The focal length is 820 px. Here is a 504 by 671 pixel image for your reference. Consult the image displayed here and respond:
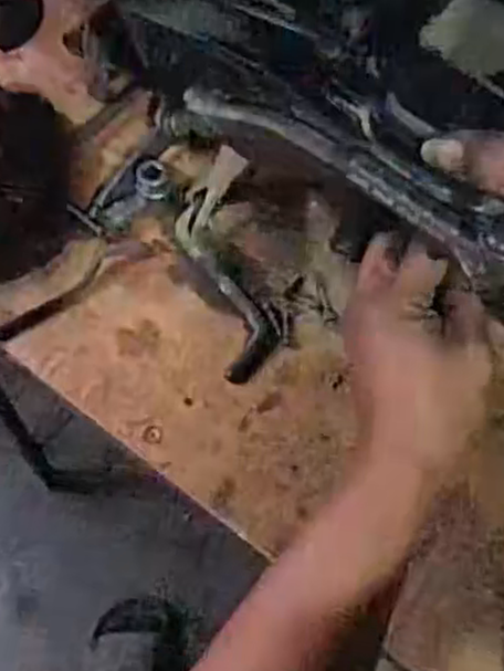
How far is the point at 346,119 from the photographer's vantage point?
14.42 inches

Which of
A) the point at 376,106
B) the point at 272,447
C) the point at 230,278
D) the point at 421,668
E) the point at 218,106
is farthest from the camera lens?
the point at 230,278

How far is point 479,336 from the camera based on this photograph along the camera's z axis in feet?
1.319

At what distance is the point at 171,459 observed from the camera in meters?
0.627

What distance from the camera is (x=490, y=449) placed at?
62.5 cm

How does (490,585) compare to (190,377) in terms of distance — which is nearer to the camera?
(490,585)

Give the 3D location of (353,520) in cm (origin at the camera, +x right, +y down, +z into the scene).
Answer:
(4.7, 8.5, 38.9)

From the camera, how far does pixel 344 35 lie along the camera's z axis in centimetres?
36.3

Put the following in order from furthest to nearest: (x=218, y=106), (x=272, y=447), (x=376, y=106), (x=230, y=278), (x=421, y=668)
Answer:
1. (x=230, y=278)
2. (x=272, y=447)
3. (x=421, y=668)
4. (x=218, y=106)
5. (x=376, y=106)

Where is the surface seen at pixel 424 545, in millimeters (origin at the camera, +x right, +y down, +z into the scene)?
(123, 149, 605)

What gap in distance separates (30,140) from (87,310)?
0.179m

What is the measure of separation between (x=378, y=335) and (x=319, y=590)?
0.393ft

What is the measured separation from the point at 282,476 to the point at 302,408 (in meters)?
0.055

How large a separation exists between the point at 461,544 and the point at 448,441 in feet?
0.780

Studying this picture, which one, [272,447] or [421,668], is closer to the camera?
[421,668]

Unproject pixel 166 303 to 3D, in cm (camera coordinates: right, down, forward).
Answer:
(-7.2, -2.7, 68.8)

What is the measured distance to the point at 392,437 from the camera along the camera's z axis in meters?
0.394

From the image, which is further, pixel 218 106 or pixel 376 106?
pixel 218 106

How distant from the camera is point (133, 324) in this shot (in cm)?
68.0

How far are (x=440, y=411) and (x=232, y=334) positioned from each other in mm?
302

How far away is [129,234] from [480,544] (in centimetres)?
37.3

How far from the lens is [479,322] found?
406 millimetres

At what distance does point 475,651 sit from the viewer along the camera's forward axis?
57.0cm
